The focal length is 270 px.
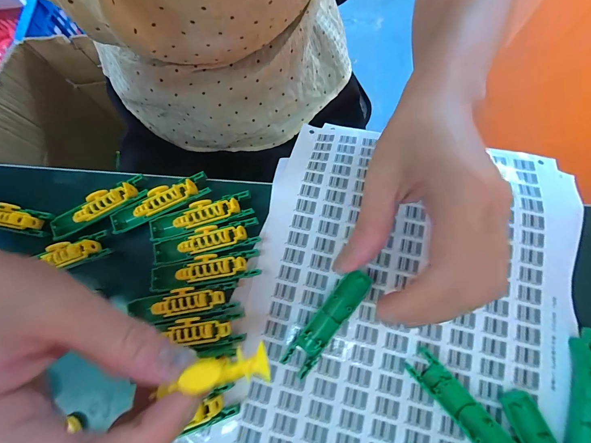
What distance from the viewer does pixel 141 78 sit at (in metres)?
0.30

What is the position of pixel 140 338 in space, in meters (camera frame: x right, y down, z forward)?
(-0.064, 0.048, 0.110)

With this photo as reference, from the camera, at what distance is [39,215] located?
0.663 ft

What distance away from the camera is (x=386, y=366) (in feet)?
0.58

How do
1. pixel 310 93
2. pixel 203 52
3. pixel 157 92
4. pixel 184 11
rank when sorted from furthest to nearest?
pixel 310 93 > pixel 157 92 > pixel 203 52 > pixel 184 11

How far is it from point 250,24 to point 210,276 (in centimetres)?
20.5

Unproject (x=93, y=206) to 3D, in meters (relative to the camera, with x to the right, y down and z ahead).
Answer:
(-0.155, -0.012, 0.203)

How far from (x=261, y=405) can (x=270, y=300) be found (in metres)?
0.07

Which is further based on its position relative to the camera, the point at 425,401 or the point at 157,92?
the point at 157,92

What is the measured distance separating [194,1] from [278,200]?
0.493 feet

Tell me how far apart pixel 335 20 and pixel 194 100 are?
22.4cm

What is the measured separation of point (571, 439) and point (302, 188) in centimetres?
22.3

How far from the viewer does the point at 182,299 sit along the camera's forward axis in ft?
0.60

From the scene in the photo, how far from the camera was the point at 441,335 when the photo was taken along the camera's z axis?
18.1 centimetres

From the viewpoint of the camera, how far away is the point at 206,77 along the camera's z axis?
30.1 cm

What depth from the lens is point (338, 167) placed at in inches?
8.70

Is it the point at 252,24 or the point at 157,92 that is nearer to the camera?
the point at 252,24

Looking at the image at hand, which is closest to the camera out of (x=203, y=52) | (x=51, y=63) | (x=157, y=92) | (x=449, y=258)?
(x=449, y=258)

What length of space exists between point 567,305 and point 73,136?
3.417 feet

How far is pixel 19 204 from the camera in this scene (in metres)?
0.21

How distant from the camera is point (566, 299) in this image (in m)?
0.18

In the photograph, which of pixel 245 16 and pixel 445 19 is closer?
pixel 445 19

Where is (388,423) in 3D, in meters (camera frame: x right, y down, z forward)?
(0.058, 0.126, 0.170)
